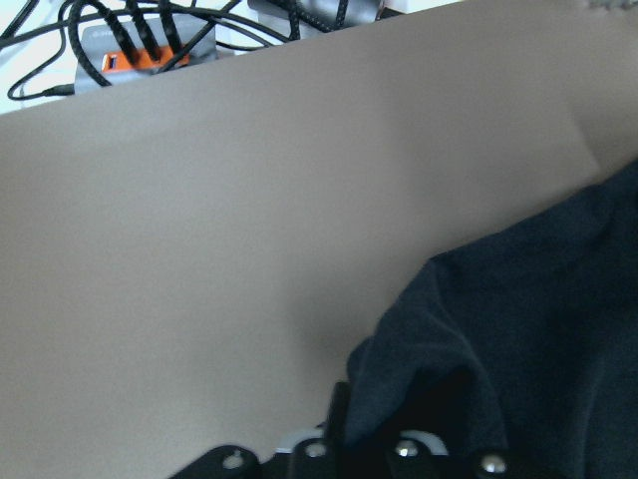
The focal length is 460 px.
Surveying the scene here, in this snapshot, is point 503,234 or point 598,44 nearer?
point 503,234

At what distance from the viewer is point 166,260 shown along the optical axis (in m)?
0.225

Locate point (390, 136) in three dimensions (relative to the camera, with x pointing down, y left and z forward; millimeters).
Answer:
(-55, -37, 242)

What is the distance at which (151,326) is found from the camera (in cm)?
21.5

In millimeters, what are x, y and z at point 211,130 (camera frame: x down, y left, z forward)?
(-59, 57, 244)

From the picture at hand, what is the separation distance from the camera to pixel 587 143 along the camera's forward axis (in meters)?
0.238

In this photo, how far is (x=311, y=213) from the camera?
0.759 ft

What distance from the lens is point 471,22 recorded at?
25.6cm

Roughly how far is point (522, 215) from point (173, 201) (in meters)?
0.174

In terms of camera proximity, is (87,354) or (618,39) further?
(618,39)

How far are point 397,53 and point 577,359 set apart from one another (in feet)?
0.578

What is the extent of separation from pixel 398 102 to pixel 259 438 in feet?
0.586

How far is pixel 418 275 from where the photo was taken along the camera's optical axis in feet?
0.651

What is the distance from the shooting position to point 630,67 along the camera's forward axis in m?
0.250

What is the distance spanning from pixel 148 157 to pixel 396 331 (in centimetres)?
15.8

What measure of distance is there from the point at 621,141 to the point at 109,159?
0.265 m

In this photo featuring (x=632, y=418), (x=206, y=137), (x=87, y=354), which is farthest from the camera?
(x=206, y=137)

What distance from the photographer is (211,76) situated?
0.252 meters

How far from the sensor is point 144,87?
25.1 cm

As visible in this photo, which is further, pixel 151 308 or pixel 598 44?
pixel 598 44

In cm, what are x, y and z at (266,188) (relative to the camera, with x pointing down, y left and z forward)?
(-2.7, 2.7, 23.5)

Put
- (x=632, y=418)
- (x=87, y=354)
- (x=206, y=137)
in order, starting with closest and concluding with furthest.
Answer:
(x=632, y=418) → (x=87, y=354) → (x=206, y=137)

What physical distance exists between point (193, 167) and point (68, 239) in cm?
7.1
